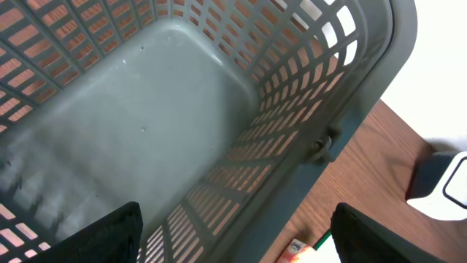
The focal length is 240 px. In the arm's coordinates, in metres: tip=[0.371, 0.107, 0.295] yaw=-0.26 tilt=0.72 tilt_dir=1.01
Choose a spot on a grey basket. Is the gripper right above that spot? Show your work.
Grey basket: at (174, 127)
Where the gripper would land: (188, 195)
Gap right in the picture: about -0.026 m
Gap up in the picture: about 0.102 m
Picture right, in the arm's axes = (cos(yaw), sin(yaw)) = (cos(-0.26), sin(-0.26)) = (0.966, -0.257)
Picture up, in the arm's axes = (-sin(yaw), cos(yaw)) = (0.257, 0.966)
Move = gap right * picture right + gap up * picture up = -0.026 * (0.966, -0.257) + 0.102 * (0.257, 0.966) = (0.001, 0.105) m
Target = tip + move = (0.371, 0.107) + (0.001, 0.105) = (0.372, 0.212) m
Length of the move = sqrt(0.001^2 + 0.105^2) = 0.105 m
Lined up (within 0.02 m)? 0.105 >= 0.02, so no
